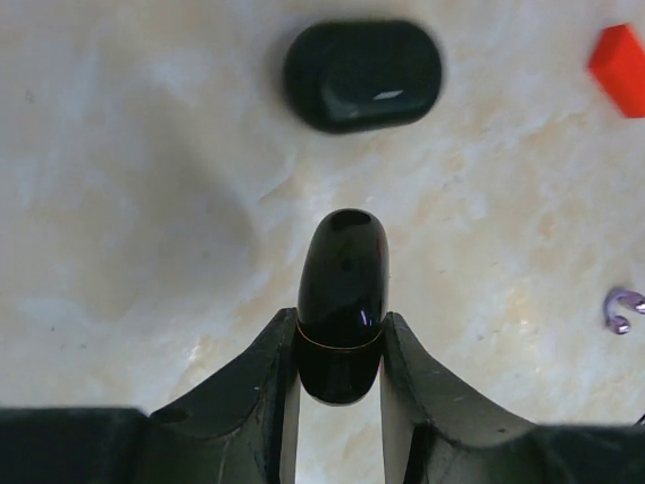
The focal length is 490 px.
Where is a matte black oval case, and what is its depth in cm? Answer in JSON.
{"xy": [361, 65], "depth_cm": 17.1}
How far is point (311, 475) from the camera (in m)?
0.228
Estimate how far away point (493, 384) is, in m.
0.280
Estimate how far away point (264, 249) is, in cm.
19.2
